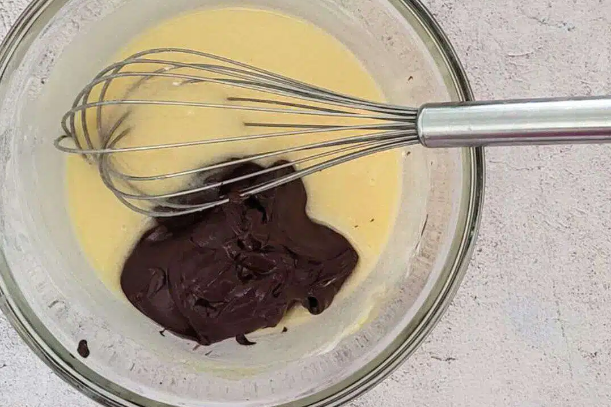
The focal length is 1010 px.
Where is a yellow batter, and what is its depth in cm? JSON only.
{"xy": [279, 53], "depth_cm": 46.3}
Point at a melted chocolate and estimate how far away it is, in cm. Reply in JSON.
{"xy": [237, 263], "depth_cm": 44.2}
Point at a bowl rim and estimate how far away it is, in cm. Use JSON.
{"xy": [142, 403], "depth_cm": 44.2}
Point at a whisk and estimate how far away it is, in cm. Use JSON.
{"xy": [331, 128], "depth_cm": 40.4}
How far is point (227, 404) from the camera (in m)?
0.447
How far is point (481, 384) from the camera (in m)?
0.523
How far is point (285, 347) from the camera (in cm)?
46.4
